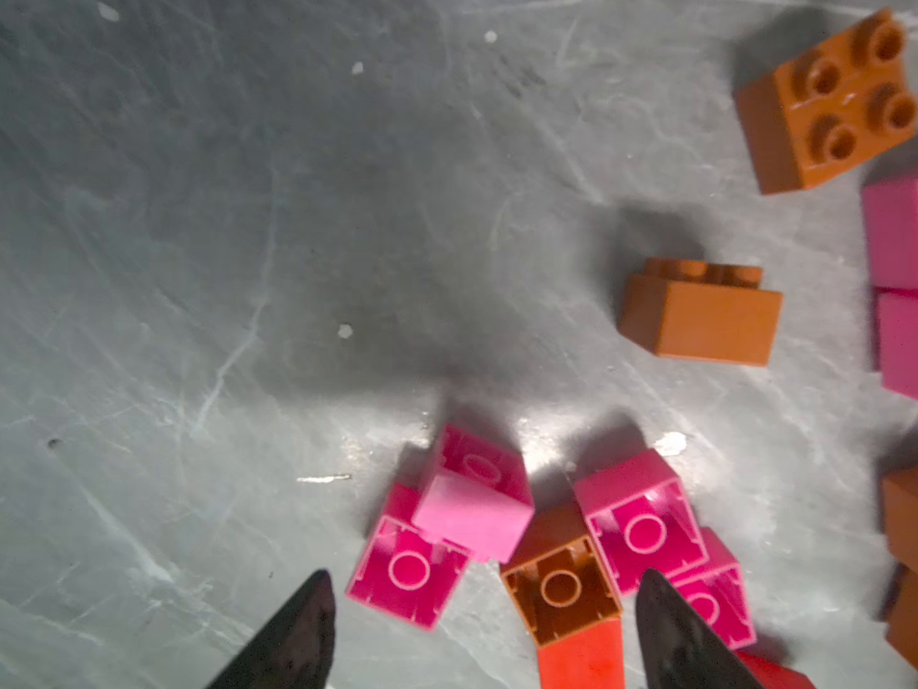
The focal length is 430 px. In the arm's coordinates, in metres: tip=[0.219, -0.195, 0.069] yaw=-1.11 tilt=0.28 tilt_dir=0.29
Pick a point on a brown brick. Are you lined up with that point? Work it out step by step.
Brown brick: pixel (560, 587)
Going straight down, the gripper lands at: (491, 514)
Gap right in the picture ≈ 0.024 m
Gap up in the picture ≈ -0.037 m
Picture right, in the arm's axes = (cos(yaw), sin(yaw)) = (cos(-1.11), sin(-1.11)) = (0.445, -0.896)
Picture up, in the arm's axes = (-sin(yaw), cos(yaw)) = (0.896, 0.445)
Move = gap right * picture right + gap up * picture up = 0.024 * (0.445, -0.896) + (-0.037) * (0.896, 0.445) = (-0.022, -0.038) m
New position = tip + move = (0.219, -0.195) + (-0.022, -0.038) = (0.197, -0.233) m
Distance to move = sqrt((-0.022)^2 + (-0.038)^2) = 0.044 m
Lined up (within 0.02 m)? 0.044 >= 0.02, so no
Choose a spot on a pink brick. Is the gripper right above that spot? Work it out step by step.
Pink brick: pixel (408, 572)
Going straight down, the gripper lands at: (491, 514)
Gap right in the picture ≈ -0.028 m
Gap up in the picture ≈ -0.026 m
Picture right, in the arm's axes = (cos(yaw), sin(yaw)) = (cos(-1.11), sin(-1.11)) = (0.445, -0.896)
Picture up, in the arm's axes = (-sin(yaw), cos(yaw)) = (0.896, 0.445)
Move = gap right * picture right + gap up * picture up = -0.028 * (0.445, -0.896) + (-0.026) * (0.896, 0.445) = (-0.036, 0.014) m
New position = tip + move = (0.219, -0.195) + (-0.036, 0.014) = (0.183, -0.181) m
Distance to move = sqrt((-0.036)^2 + 0.014^2) = 0.039 m
Lined up (within 0.02 m)? 0.039 >= 0.02, so no
